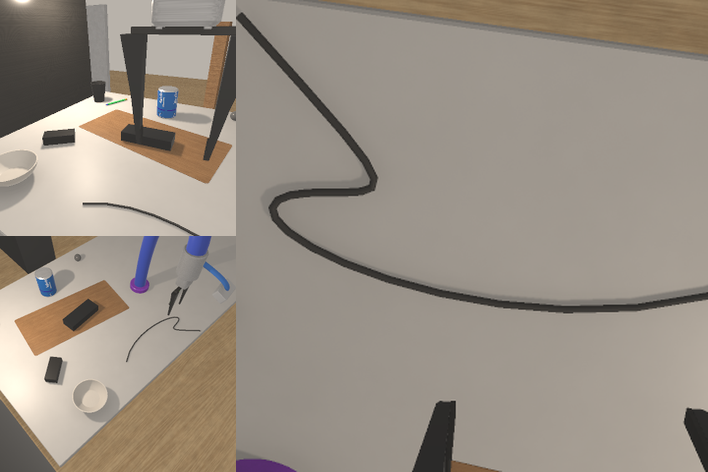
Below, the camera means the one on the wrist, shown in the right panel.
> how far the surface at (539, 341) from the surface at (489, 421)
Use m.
They're about 0.075 m apart.
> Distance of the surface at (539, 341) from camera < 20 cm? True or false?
False.
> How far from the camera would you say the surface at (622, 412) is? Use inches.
The depth is 16.3 in.
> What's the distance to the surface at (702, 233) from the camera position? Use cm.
I'd estimate 35.9 cm.
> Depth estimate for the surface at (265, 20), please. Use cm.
It's roughly 31.6 cm from the lens.
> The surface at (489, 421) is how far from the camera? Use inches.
About 16.5 in from the camera.
